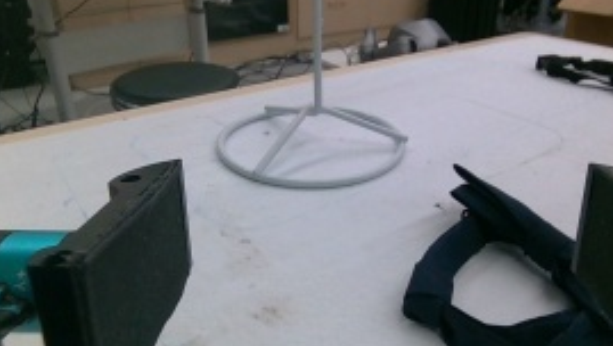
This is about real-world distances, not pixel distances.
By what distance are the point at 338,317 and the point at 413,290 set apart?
34 mm

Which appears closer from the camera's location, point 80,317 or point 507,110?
point 80,317

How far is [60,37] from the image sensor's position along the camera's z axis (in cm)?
165.7

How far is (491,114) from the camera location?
420 mm

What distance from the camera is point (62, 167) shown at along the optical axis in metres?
0.34

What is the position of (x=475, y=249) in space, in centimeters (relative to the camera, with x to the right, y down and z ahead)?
(8.4, 3.8, 24.4)

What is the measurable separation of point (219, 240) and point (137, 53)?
1807mm

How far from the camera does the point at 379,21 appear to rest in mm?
3269

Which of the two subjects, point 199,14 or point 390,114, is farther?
point 199,14

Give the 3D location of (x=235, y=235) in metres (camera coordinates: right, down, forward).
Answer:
(-0.037, 0.033, 0.267)

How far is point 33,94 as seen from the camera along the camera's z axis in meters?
2.43

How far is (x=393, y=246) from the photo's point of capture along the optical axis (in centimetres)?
25.5

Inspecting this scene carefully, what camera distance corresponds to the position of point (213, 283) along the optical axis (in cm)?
23.3

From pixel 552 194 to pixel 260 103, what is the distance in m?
0.26

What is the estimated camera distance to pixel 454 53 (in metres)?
0.60

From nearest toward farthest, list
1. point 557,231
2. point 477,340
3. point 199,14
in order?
1. point 477,340
2. point 557,231
3. point 199,14

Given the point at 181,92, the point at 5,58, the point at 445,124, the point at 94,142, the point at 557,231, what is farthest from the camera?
the point at 5,58

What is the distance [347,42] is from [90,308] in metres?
3.26

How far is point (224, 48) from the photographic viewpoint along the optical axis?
9.164 feet

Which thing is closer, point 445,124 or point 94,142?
point 94,142

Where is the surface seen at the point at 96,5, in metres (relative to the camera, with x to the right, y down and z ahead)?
(-0.981, -0.789, 2.355)

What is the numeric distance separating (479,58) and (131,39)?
1.57m
